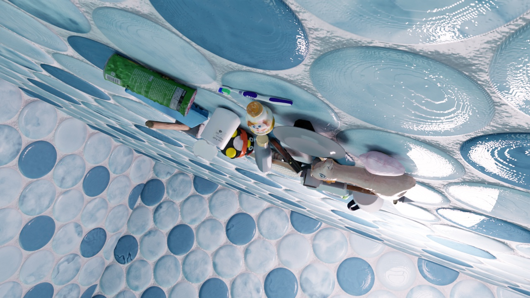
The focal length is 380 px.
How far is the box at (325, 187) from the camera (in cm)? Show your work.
Edges: (300, 181), (351, 191)
True size ≈ 17.3 cm
Size in the image = √((351 - 300)² + (191 - 181)²) = 52 px
Distance = focal length × true size / size in the image = 380 × 17.3 / 52 = 126.4 cm
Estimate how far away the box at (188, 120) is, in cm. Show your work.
Edges: (127, 89), (197, 125)
True size ≈ 23.0 cm
Size in the image = √((197 - 127)² + (125 - 89)²) = 79 px
Distance = focal length × true size / size in the image = 380 × 23.0 / 79 = 110.6 cm
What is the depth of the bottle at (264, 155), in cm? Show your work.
Edges: (261, 135), (265, 172)
True size ≈ 11.4 cm
Size in the image = √((265 - 261)² + (172 - 135)²) = 37 px
Distance = focal length × true size / size in the image = 380 × 11.4 / 37 = 117.1 cm
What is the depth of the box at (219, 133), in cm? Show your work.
Edges: (231, 110), (202, 158)
True size ≈ 15.2 cm
Size in the image = √((231 - 202)² + (158 - 110)²) = 56 px
Distance = focal length × true size / size in the image = 380 × 15.2 / 56 = 103.1 cm
